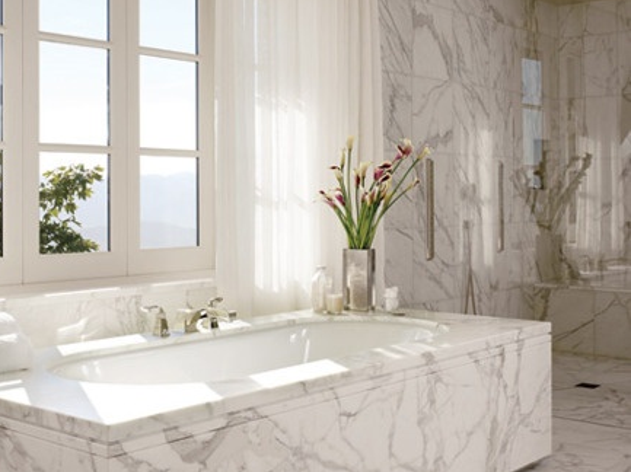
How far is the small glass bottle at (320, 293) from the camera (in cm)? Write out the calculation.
Edge pixels: (321, 266), (317, 313)
Actual size ≈ 18.9 cm
Size in pixels = √((321 - 317)² + (313 - 266)²) = 47 px
Focal length ≈ 970 px
Depth = focal length · actual size / size in pixels = 970 · 18.9 / 47 = 390.1 cm
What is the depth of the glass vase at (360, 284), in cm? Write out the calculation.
Edge pixels: (359, 249), (358, 312)
Actual size ≈ 25.3 cm
Size in pixels = √((359 - 358)² + (312 - 249)²) = 63 px
Depth = focal length · actual size / size in pixels = 970 · 25.3 / 63 = 389.5 cm
